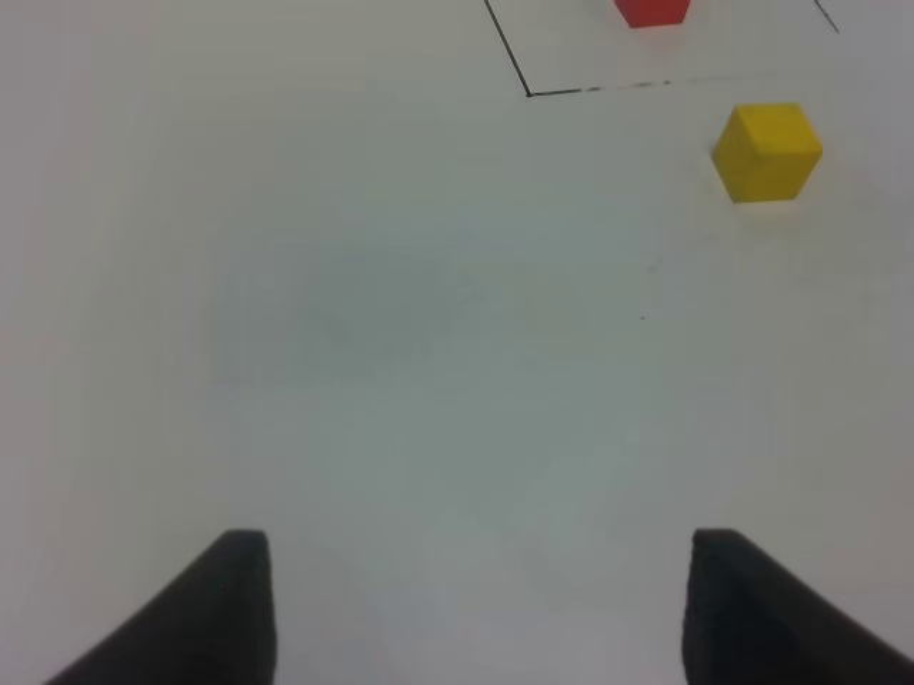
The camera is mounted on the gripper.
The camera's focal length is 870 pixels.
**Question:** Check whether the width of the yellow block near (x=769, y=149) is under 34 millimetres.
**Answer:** no

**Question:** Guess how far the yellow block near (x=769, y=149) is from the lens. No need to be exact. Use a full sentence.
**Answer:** The estimated depth of the yellow block near (x=769, y=149) from the camera is 0.46 metres.

